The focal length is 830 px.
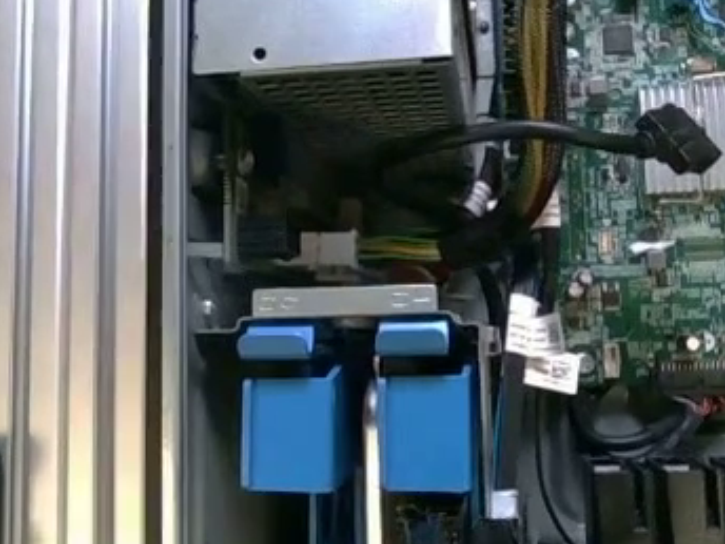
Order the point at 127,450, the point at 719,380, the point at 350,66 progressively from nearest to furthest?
the point at 350,66 → the point at 719,380 → the point at 127,450

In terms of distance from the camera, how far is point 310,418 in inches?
7.76

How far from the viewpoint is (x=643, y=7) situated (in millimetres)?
326

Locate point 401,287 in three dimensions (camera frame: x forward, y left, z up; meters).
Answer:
(0.196, -0.009, -0.004)

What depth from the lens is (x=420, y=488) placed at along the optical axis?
0.19 meters

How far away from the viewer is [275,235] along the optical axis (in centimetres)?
21.8

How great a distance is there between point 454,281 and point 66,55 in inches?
8.76

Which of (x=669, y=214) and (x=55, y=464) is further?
(x=55, y=464)

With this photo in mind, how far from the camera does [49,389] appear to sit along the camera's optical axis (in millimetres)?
381

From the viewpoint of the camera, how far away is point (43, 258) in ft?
1.27

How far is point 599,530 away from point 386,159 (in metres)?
0.13

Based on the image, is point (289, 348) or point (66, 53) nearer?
point (289, 348)

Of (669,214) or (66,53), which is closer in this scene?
(669,214)

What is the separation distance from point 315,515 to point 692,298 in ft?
0.58

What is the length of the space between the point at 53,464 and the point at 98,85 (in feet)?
0.57

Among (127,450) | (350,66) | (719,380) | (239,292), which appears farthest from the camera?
(127,450)

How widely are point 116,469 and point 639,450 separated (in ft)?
0.73

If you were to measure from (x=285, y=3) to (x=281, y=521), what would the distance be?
0.15 m

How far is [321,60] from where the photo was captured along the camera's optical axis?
193mm

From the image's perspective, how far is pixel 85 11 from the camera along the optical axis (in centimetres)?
39.3

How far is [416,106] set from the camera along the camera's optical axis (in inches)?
8.90

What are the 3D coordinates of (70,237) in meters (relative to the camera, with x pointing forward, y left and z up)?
(0.385, 0.134, 0.016)

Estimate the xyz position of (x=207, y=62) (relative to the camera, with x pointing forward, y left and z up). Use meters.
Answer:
(0.197, 0.037, 0.050)
